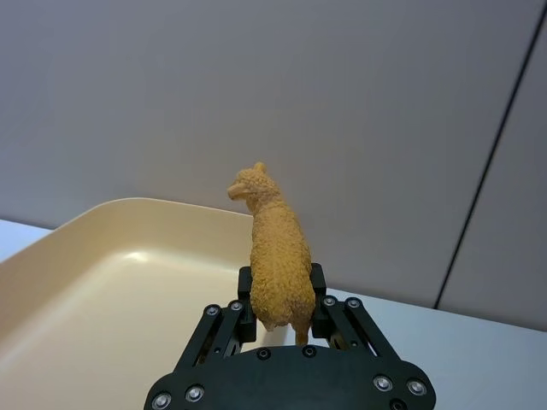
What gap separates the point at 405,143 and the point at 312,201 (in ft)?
0.388

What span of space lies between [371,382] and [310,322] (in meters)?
0.052

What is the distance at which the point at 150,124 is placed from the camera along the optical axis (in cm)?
39.4

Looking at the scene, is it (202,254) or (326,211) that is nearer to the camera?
(326,211)

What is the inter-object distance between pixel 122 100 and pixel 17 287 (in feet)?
0.737

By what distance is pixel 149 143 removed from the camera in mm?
405

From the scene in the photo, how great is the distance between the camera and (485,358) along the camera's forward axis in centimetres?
35.1

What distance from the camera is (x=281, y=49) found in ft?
1.079

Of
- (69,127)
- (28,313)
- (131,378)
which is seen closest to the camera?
(131,378)

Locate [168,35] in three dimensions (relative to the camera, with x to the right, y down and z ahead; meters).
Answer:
(-0.111, -0.176, 0.346)

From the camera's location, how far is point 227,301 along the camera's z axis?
1.283ft

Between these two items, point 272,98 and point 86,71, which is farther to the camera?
point 86,71

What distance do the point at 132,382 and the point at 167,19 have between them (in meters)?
0.351

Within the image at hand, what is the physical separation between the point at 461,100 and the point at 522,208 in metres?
0.134

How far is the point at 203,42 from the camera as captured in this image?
0.342 metres

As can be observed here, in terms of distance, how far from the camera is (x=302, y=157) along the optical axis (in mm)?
373

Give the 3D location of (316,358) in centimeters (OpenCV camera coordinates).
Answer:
(1.4, 5.2, 11.3)

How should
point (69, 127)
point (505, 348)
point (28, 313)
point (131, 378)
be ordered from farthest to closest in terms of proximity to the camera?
point (69, 127), point (505, 348), point (28, 313), point (131, 378)

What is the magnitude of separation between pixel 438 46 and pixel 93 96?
0.374 meters

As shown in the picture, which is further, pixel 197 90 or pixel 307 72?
pixel 197 90

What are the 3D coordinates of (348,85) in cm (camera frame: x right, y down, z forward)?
(7.2, -11.8, 33.1)

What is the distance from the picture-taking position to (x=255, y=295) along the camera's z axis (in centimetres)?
15.1

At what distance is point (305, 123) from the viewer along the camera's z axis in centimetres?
35.6
